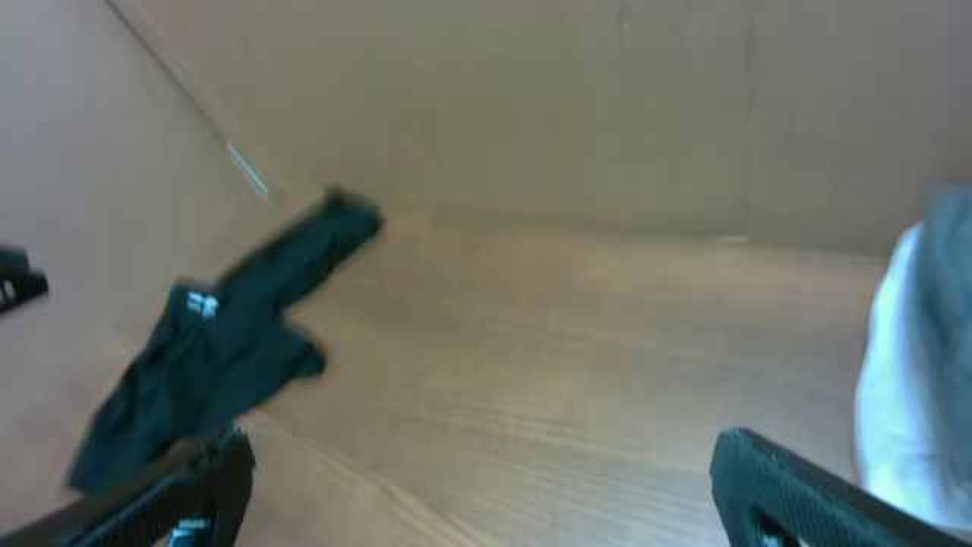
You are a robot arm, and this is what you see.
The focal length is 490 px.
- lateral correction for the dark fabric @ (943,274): Right: 0.331 metres
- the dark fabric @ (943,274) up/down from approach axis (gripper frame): Down: 0.077 metres
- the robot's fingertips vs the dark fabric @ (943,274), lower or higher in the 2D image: Lower
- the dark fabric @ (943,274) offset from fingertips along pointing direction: 0.250 metres
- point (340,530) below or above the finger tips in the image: Below
